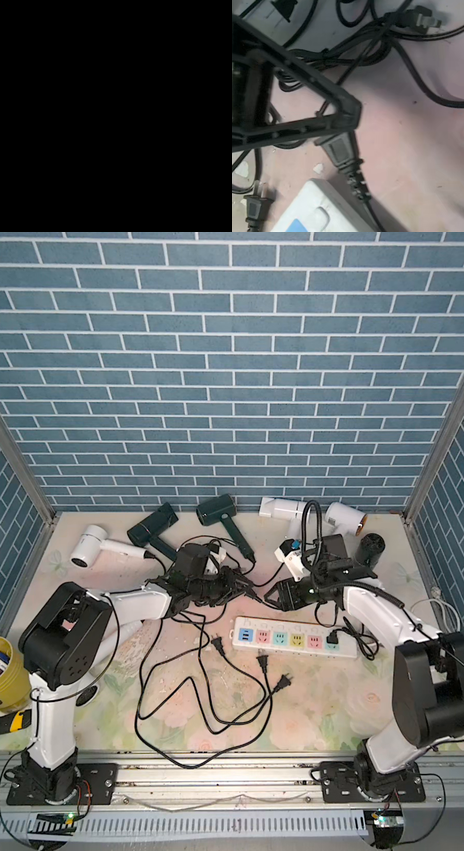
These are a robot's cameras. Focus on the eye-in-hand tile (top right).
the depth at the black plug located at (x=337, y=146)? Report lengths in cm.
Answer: 15.2 cm.
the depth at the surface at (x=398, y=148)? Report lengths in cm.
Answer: 22.4 cm.
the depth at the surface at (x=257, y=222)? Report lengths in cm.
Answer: 24.6 cm.
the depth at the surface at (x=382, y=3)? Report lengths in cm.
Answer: 27.2 cm.
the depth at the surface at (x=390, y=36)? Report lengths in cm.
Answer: 24.4 cm.
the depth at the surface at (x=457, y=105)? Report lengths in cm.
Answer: 21.1 cm.
